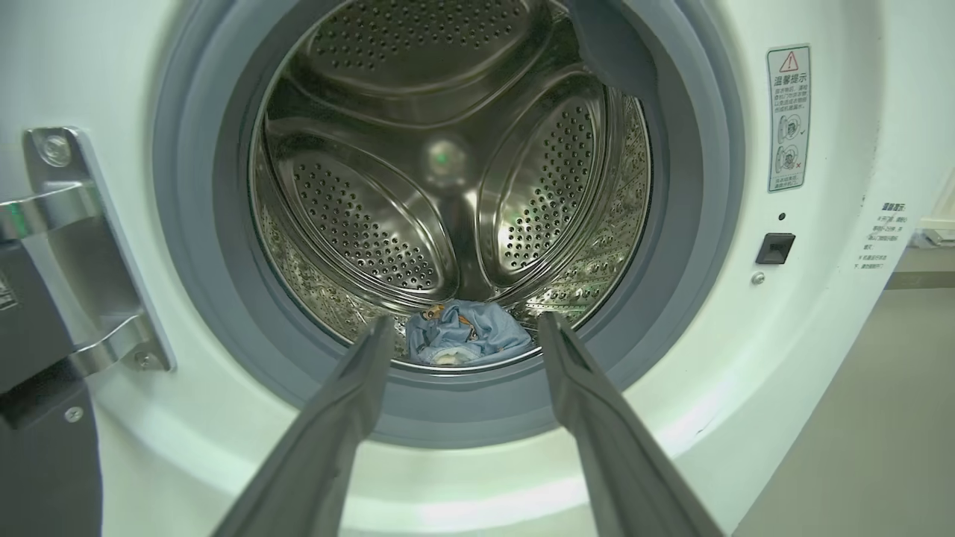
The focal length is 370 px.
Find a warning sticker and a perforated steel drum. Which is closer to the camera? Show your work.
Warning sticker: at (788, 117), depth ≈ 19.1 cm
Perforated steel drum: at (447, 149), depth ≈ 47.7 cm
Depths: 19.1 < 47.7
Answer: warning sticker
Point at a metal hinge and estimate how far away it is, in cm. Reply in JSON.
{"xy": [89, 247], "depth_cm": 16.2}
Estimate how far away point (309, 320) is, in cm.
27.6
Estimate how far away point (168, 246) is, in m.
0.175
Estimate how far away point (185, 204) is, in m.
0.168
